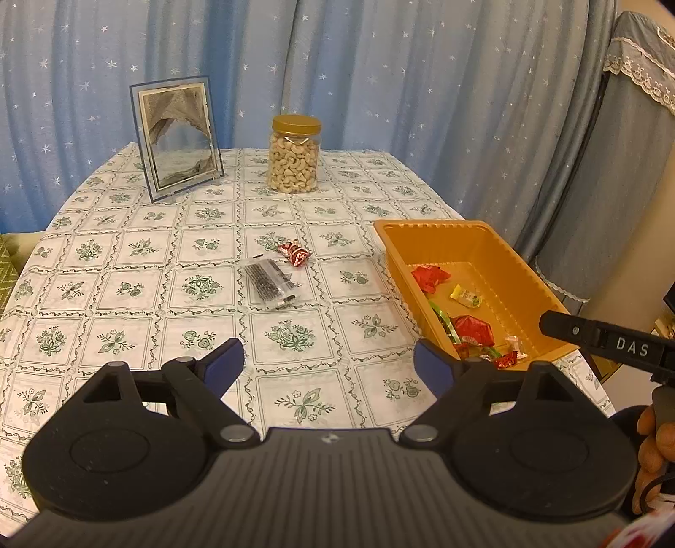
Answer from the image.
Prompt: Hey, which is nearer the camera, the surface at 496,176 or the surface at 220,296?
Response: surface at 220,296

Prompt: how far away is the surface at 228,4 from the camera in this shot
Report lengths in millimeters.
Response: 578

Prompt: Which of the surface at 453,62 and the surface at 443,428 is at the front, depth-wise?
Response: surface at 443,428

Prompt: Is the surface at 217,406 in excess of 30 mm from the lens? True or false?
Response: True.

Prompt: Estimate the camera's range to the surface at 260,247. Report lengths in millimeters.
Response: 452

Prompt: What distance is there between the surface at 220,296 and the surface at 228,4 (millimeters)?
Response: 765

